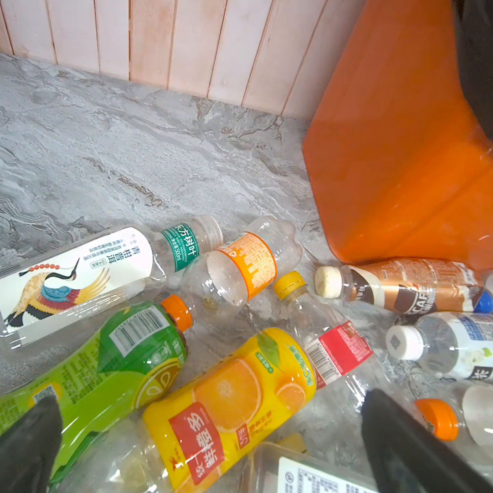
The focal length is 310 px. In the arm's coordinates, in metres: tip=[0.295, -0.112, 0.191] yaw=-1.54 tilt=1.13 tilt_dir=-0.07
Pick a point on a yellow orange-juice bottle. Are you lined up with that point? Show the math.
Yellow orange-juice bottle: pixel (163, 455)
Where the gripper would land, going straight down: (170, 450)
Offset right in the image ≈ -0.004 m
Offset up in the image ≈ -0.002 m
Image right, in the arm's axes = (cos(yaw), sin(yaw)) = (cos(-1.54), sin(-1.54)) = (0.031, -1.000)
Image up, in the arm's axes = (-sin(yaw), cos(yaw)) = (1.000, 0.031)
Move = offset right * image right + offset up * image up = -0.004 * (0.031, -1.000) + (-0.002) * (1.000, 0.031) = (-0.002, 0.004) m
Target = tip + move = (0.295, -0.112) + (-0.002, 0.004) = (0.293, -0.108) m
Length of the move = sqrt((-0.002)^2 + 0.004^2) = 0.004 m
Lined up (within 0.02 m)? 0.004 < 0.02, so yes
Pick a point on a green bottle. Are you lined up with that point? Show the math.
Green bottle: pixel (121, 371)
Where the gripper would land, going straight down: (170, 450)
Offset right in the image ≈ -0.036 m
Offset up in the image ≈ 0.041 m
Image right, in the arm's axes = (cos(yaw), sin(yaw)) = (cos(-1.54), sin(-1.54)) = (0.031, -1.000)
Image up, in the arm's axes = (-sin(yaw), cos(yaw)) = (1.000, 0.031)
Move = offset right * image right + offset up * image up = -0.036 * (0.031, -1.000) + 0.041 * (1.000, 0.031) = (0.040, 0.037) m
Target = tip + move = (0.295, -0.112) + (0.040, 0.037) = (0.335, -0.075) m
Length of the move = sqrt(0.040^2 + 0.037^2) = 0.054 m
Lined up (within 0.02 m)? 0.054 >= 0.02, so no
